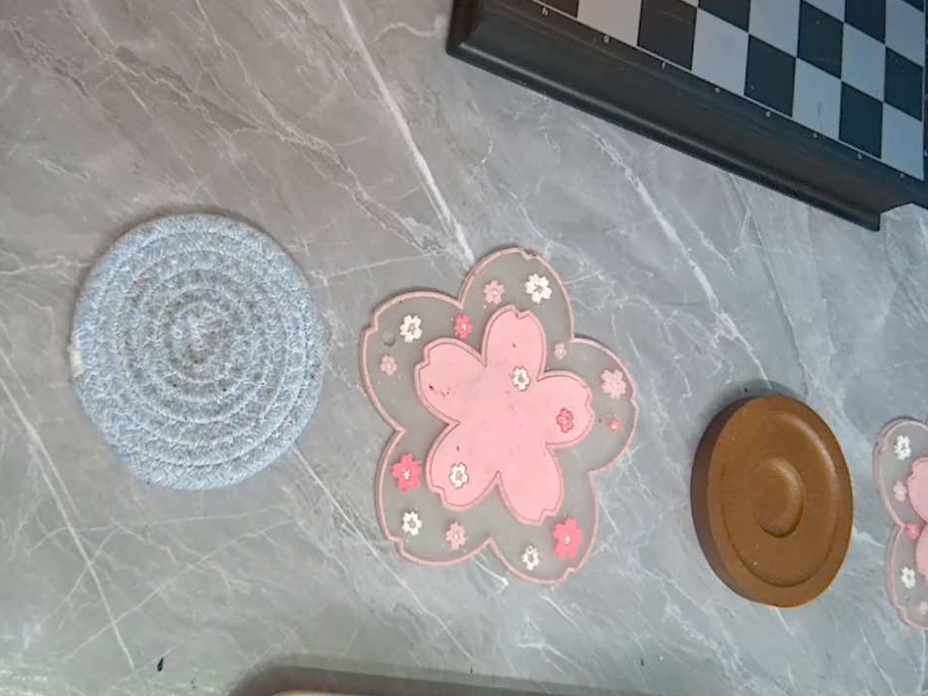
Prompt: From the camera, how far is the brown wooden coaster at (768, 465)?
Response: 37.6 centimetres

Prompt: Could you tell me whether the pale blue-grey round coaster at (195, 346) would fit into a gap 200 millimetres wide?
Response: yes

